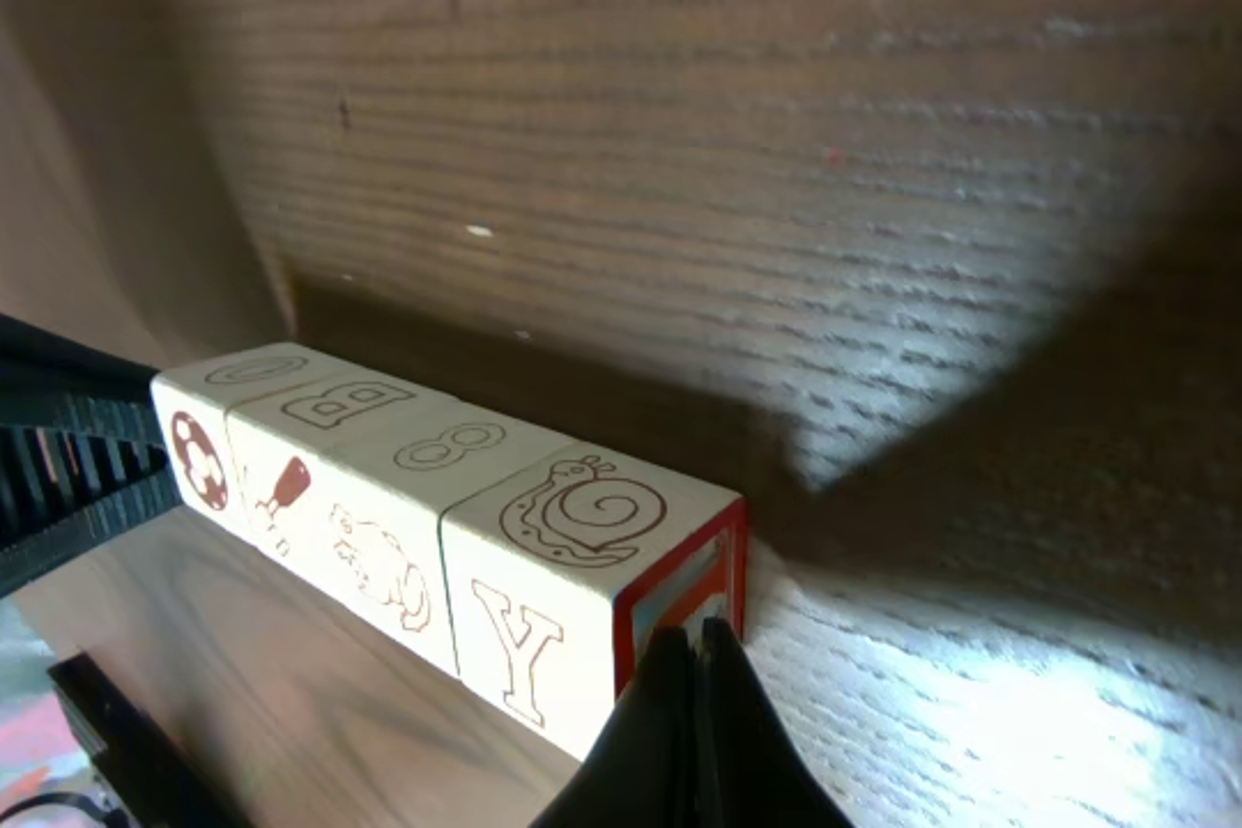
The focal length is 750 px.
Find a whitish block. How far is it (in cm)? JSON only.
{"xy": [594, 550], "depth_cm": 9.1}
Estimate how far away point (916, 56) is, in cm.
7.3
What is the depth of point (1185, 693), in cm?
7.7
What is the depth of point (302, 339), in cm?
16.6
